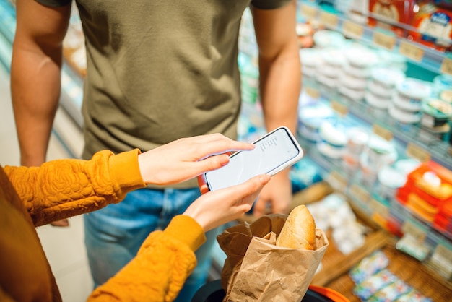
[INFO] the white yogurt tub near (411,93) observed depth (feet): 4.2
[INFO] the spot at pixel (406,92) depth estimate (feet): 4.2
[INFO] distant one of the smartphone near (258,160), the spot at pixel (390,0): spot at pixel (390,0)
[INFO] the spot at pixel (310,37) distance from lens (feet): 5.4
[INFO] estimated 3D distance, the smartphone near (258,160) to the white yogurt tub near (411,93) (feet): 1.9
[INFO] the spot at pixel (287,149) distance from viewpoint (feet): 2.8
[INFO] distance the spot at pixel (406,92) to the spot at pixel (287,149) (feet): 1.8
